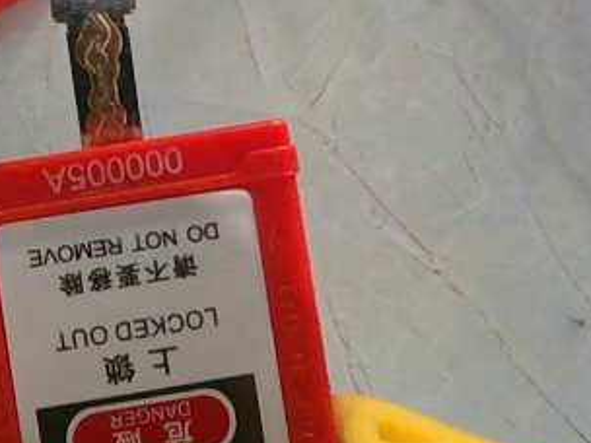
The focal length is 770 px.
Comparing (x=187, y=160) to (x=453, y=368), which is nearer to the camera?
(x=187, y=160)

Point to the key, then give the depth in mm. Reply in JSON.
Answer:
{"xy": [100, 57], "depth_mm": 81}

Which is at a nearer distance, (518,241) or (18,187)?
(18,187)

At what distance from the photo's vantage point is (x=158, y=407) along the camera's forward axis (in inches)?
3.02

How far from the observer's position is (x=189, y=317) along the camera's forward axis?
0.253 feet

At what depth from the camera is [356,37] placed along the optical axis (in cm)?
22.2

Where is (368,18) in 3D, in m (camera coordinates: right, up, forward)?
(0.021, 0.058, 0.222)

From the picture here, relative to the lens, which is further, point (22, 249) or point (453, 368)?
point (453, 368)

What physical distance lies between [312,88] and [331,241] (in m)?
0.045

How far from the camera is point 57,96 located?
9.38 inches

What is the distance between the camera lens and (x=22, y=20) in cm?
24.0

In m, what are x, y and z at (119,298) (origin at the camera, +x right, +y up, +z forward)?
(-0.017, -0.008, 0.075)

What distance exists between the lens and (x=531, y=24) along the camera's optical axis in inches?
8.47

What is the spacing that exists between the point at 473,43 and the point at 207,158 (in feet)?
0.518

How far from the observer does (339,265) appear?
226mm

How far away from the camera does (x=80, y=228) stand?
7.4 cm

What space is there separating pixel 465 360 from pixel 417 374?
0.044ft

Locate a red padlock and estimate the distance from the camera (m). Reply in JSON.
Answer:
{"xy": [144, 356], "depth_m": 0.076}
